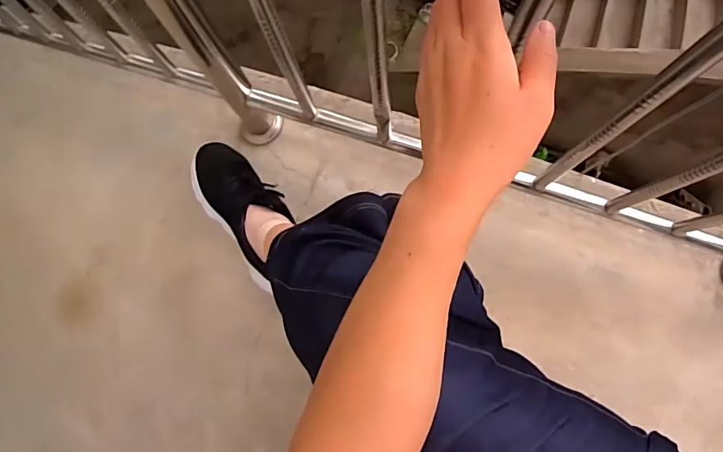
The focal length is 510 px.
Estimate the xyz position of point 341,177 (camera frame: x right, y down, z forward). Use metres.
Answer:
(-0.038, -0.088, 0.923)

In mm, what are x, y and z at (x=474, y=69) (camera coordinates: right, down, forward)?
(56, -81, 245)

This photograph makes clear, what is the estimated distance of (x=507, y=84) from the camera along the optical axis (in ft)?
0.807

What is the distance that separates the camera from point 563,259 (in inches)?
34.60

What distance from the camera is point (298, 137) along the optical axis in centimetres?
97.4

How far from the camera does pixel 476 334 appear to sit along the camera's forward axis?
40.7 centimetres

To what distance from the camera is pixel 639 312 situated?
854 millimetres

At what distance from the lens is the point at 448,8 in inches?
10.26

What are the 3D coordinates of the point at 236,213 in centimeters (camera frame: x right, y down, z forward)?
(-16.8, -1.5, 65.3)

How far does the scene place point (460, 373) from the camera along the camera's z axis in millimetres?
313

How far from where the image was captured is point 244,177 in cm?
69.7

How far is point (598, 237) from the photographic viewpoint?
0.877 m
